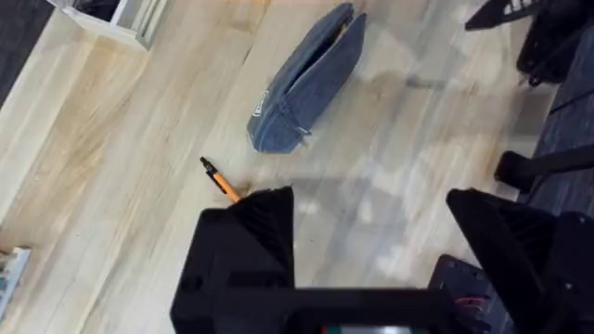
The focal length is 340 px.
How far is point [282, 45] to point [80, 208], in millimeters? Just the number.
388

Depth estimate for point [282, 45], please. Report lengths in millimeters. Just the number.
519

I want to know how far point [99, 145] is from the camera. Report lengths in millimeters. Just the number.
509

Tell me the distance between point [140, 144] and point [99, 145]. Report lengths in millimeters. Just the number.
62

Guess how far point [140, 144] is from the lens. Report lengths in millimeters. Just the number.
508

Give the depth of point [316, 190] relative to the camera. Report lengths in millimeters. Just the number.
493

